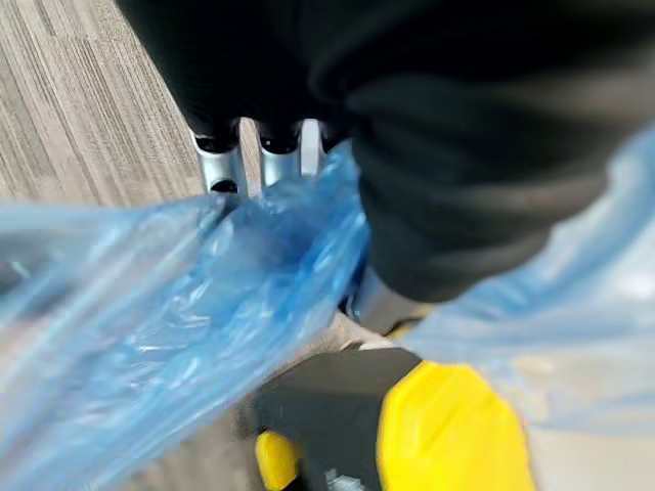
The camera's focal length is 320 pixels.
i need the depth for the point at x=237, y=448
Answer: 616 millimetres
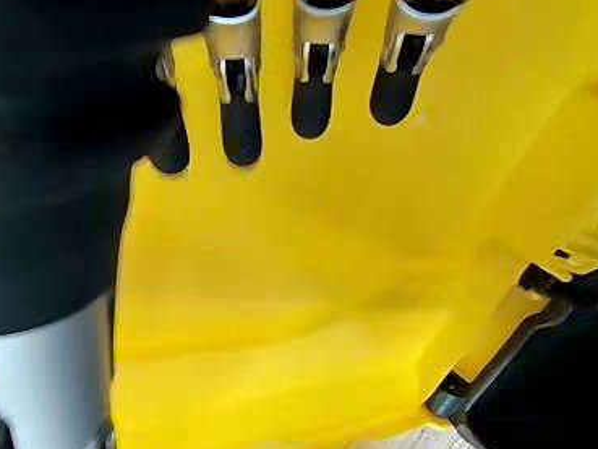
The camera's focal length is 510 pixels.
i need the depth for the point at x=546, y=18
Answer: 263 millimetres
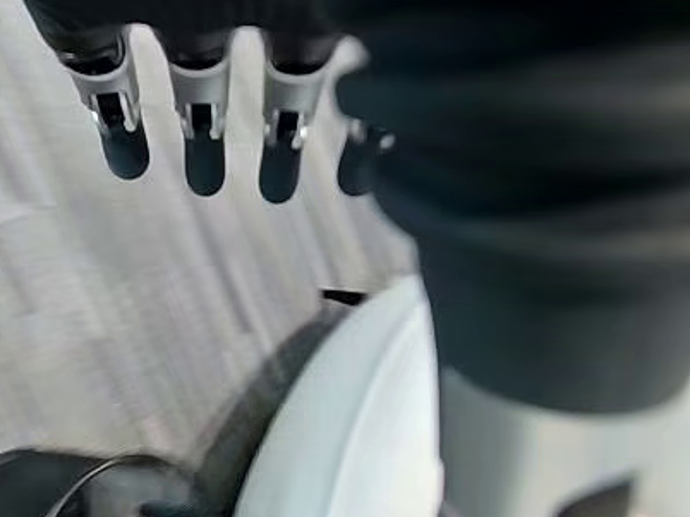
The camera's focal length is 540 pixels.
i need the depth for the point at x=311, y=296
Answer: 1010 millimetres
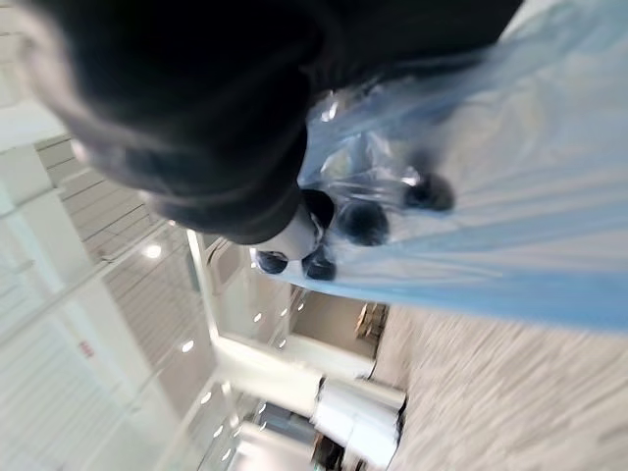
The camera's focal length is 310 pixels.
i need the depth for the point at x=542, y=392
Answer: 132 millimetres
